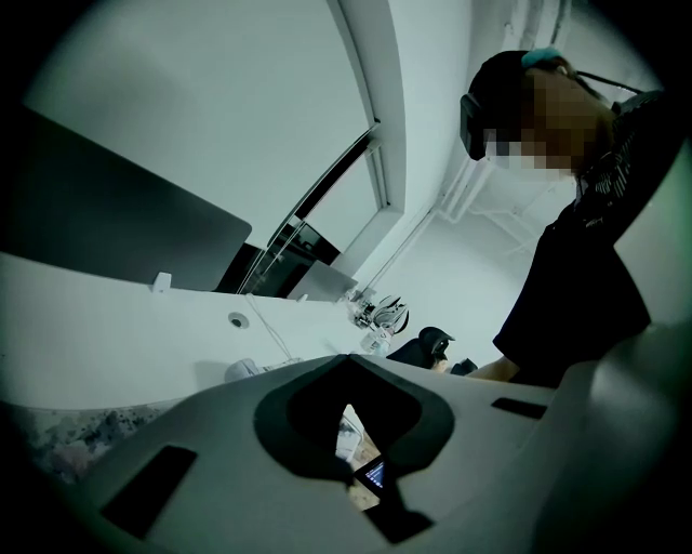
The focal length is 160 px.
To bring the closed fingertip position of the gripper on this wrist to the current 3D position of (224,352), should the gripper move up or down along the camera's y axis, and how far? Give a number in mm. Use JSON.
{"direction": "down", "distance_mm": 145}

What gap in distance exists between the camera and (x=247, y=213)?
1.884 ft

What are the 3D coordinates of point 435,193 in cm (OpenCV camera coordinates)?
(103.2, -100.2, 171.4)

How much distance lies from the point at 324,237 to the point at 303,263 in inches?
9.23

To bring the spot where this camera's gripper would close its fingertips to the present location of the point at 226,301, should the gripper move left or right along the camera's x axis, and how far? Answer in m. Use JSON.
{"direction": "left", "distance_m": 0.442}

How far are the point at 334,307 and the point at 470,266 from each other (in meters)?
1.961

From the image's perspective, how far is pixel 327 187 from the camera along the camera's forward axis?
84.3 cm

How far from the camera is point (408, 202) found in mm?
1280

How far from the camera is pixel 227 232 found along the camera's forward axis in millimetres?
421

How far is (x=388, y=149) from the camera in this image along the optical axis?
0.753m

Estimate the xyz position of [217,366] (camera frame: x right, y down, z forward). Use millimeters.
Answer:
(-315, 216, 299)

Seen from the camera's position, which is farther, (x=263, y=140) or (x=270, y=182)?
(x=270, y=182)

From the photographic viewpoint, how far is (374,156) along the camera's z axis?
0.835 metres

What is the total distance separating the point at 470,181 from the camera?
148.3 cm

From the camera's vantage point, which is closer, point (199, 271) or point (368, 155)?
point (199, 271)

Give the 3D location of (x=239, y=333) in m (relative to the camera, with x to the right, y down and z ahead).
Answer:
(-0.337, 0.177, 0.430)

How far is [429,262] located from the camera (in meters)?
2.129

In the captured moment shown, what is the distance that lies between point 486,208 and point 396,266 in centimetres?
161.4

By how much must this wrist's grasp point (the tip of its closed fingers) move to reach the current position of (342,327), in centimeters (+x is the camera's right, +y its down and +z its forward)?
(-5.5, 27.5, 90.6)

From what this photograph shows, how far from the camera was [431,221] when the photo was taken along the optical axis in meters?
2.173

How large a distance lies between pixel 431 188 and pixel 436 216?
73.6 centimetres

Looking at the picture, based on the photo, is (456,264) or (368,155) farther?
(456,264)

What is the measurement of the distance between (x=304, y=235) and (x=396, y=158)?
0.724m

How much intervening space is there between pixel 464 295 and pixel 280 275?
2.217m

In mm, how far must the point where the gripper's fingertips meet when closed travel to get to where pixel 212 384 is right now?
380

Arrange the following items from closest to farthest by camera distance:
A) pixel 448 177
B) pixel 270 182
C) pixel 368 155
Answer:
pixel 270 182, pixel 368 155, pixel 448 177

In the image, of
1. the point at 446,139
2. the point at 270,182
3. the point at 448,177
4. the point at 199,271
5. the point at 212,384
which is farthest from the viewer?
the point at 448,177
